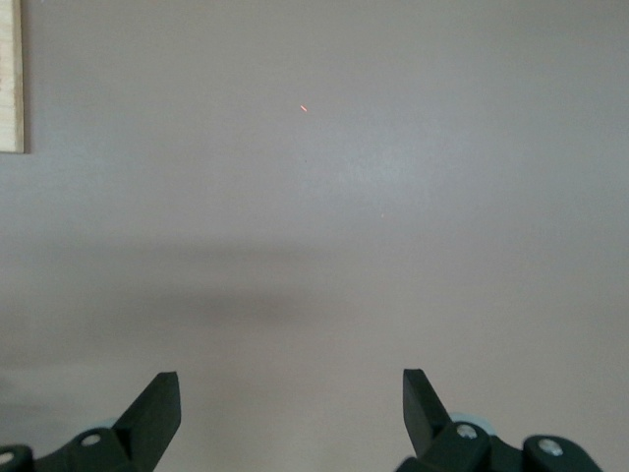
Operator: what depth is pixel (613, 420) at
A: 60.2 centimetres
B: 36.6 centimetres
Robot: A: 60.2 centimetres
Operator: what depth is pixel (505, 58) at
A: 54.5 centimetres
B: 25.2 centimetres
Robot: A: 54.5 centimetres
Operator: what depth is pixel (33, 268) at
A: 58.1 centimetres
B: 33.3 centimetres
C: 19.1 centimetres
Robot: A: 58.1 centimetres
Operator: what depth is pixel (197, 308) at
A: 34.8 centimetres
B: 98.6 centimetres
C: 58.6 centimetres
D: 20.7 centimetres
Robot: C: 58.6 centimetres
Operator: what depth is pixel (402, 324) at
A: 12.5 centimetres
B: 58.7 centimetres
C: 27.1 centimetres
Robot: B: 58.7 centimetres
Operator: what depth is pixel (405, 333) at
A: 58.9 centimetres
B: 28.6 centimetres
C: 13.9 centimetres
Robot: A: 58.9 centimetres
